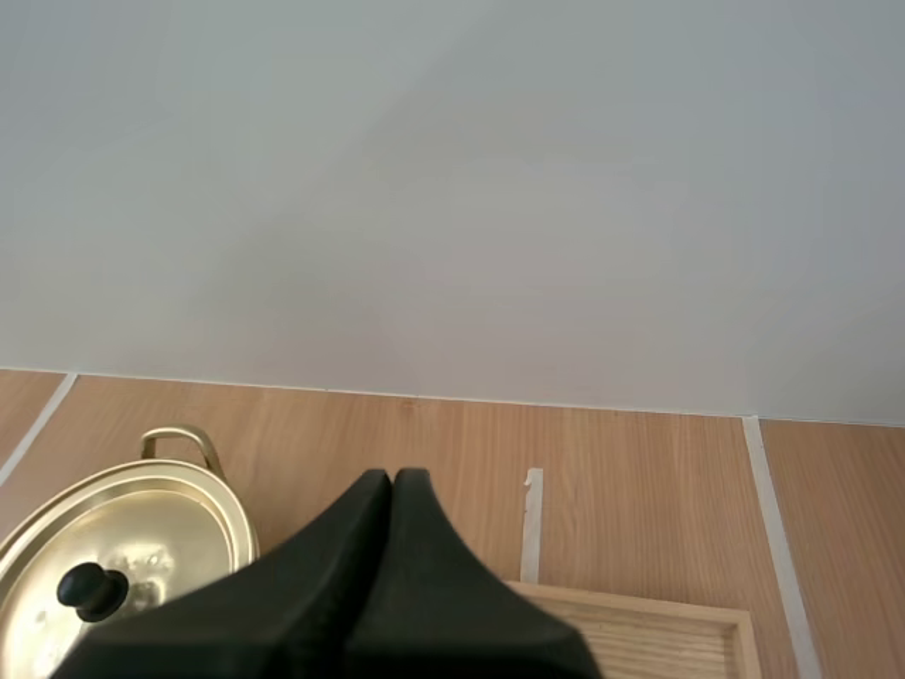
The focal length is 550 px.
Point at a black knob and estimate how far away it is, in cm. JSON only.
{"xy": [92, 590], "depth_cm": 29.1}
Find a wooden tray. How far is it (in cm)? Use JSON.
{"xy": [639, 637], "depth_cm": 33.2}
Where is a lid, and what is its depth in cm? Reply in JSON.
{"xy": [152, 529], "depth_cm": 34.1}
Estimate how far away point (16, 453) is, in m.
0.479
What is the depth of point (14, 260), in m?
0.413
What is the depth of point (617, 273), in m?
0.339
